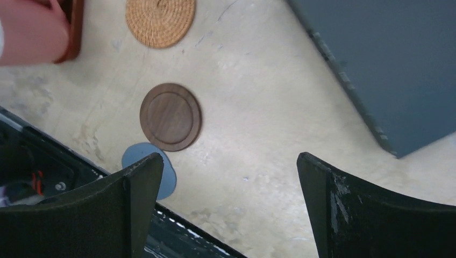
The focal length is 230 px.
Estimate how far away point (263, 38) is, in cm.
26.7
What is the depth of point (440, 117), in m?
0.195
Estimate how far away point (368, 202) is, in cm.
7.3
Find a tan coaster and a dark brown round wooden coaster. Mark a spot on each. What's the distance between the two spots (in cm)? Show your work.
Tan coaster: at (158, 19), depth ≈ 29.5 cm
Dark brown round wooden coaster: at (170, 112), depth ≈ 30.5 cm
Offset in the image plane ≈ 11.9 cm
Depth offset = 30.5 - 29.5 = 1.0 cm
Distance = √(offset in the image plane² + depth offset²) = √(11.9² + 1.0²) = 11.9 cm
